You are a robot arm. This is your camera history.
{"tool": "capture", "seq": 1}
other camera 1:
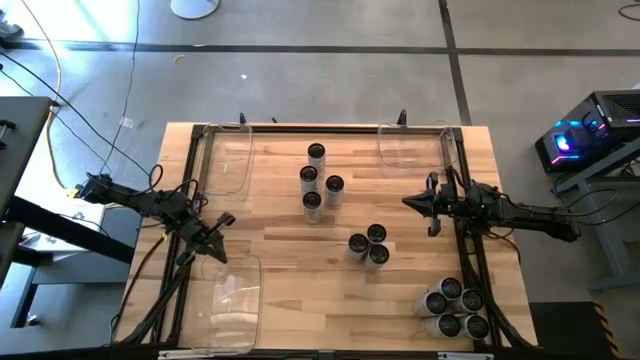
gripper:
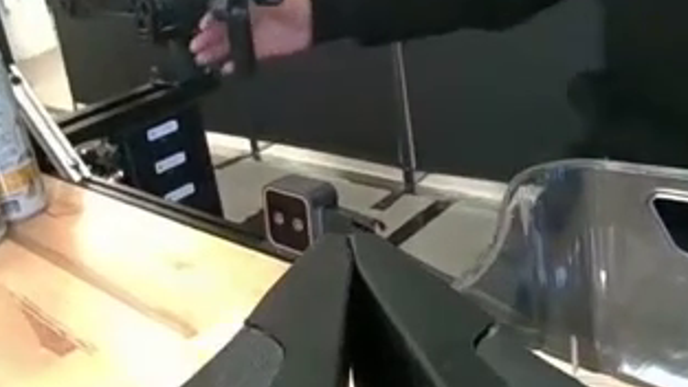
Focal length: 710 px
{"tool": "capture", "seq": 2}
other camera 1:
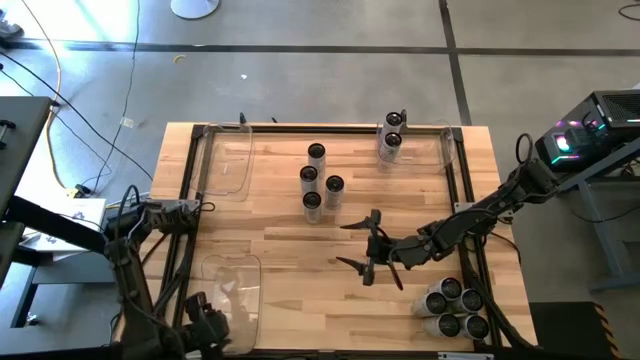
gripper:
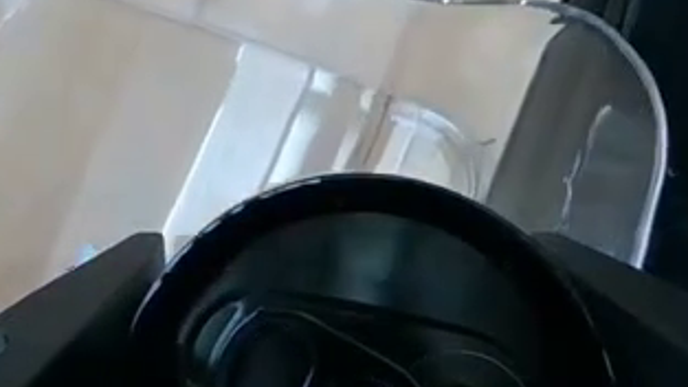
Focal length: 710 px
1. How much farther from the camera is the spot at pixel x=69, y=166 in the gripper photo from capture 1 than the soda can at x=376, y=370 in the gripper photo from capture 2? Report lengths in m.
0.63 m.
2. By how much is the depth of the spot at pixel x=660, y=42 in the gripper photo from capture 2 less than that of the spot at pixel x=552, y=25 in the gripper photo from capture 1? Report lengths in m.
1.79 m.
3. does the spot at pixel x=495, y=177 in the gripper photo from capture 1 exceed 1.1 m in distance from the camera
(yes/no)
Yes.
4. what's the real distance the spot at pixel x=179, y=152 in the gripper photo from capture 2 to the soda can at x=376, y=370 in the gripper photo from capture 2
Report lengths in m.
0.19 m.
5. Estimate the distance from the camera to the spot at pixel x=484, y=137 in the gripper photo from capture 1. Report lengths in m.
2.36 m.
